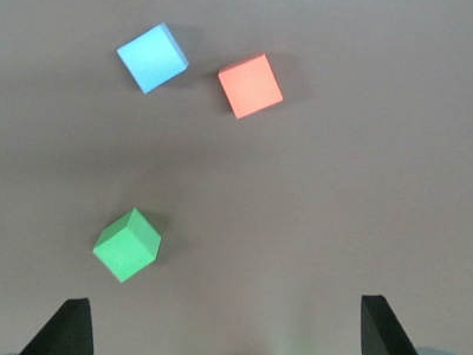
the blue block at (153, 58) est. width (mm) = 65
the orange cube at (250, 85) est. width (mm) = 64
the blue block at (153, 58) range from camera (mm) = 546
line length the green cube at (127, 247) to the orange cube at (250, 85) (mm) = 272
